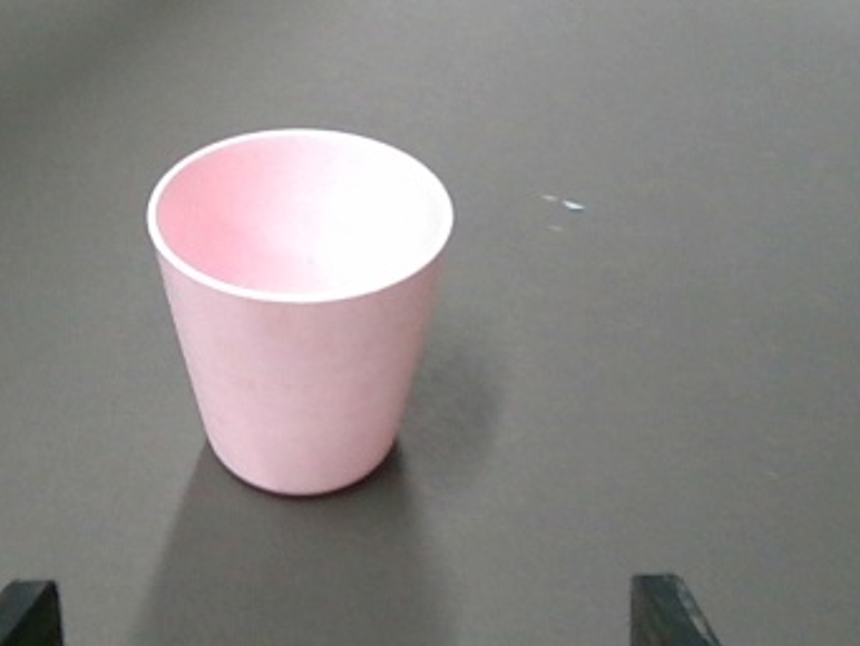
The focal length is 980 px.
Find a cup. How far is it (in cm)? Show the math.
Location: (300, 240)
Edges: (277, 131), (368, 473)
Size in pixels = √((368 − 277)² + (473 − 131)²) = 354 px
Actual size ≈ 10.0 cm
Depth = focal length × actual size / size in pixels = 980 × 10.0 / 354 = 27.7 cm
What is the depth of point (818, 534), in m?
0.276
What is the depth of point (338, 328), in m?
0.226
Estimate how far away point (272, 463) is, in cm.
26.2
